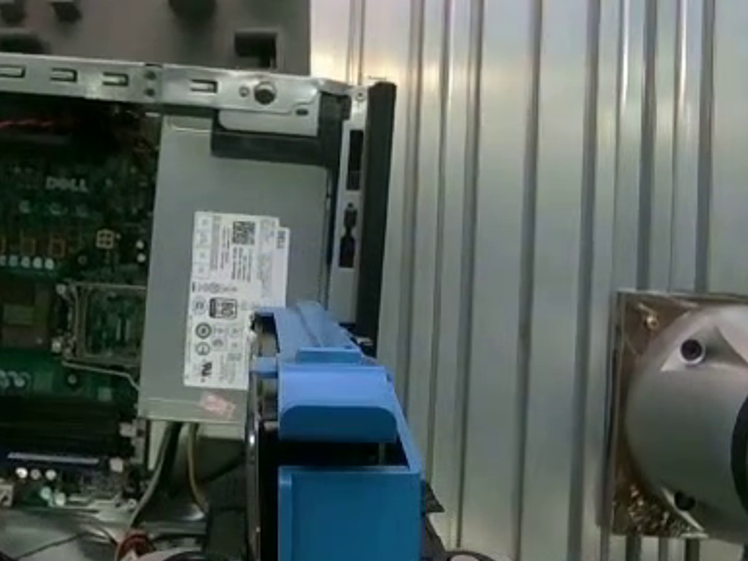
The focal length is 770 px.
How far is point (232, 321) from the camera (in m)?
0.34
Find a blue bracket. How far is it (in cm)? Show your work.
Pixel: (350, 482)
Edges: (278, 483), (420, 473)
Size in pixels = √((420 - 278)² + (483 - 473)²) = 142 px
Real size ≈ 2.1 cm
Distance = focal length · real size / size in pixels = 770 · 2.1 / 142 = 11.4 cm
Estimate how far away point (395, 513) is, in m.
0.11
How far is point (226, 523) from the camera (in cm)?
13.5
